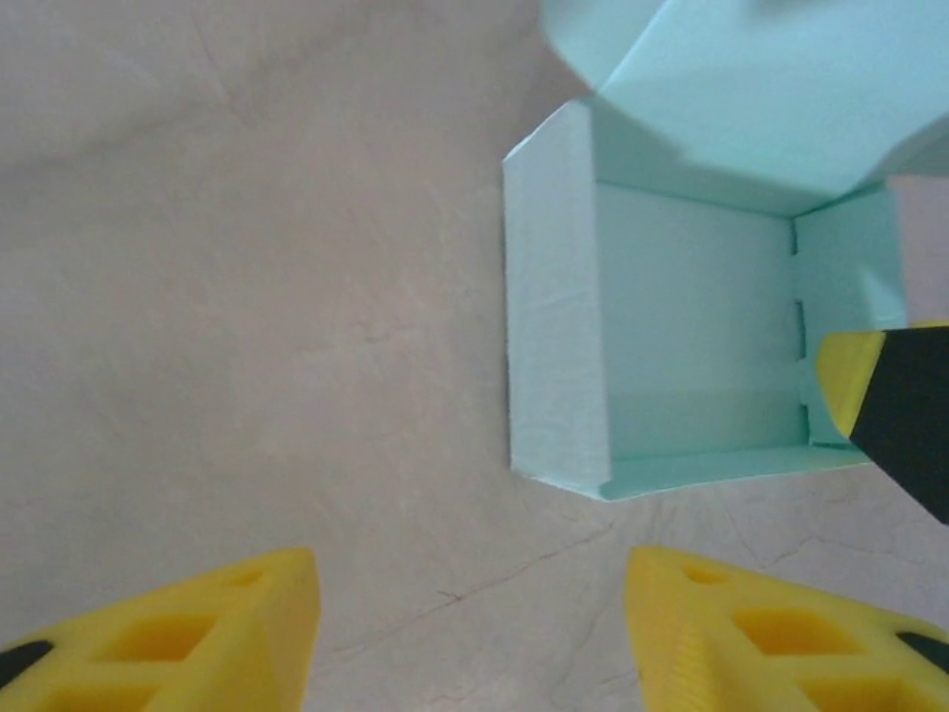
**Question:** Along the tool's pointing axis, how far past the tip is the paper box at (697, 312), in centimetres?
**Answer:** 14.3 centimetres.

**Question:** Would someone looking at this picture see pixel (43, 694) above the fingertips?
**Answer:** No.

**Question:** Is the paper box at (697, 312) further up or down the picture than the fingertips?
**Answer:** Up.

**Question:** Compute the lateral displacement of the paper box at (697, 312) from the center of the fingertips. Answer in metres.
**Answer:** Right 0.090 metres.

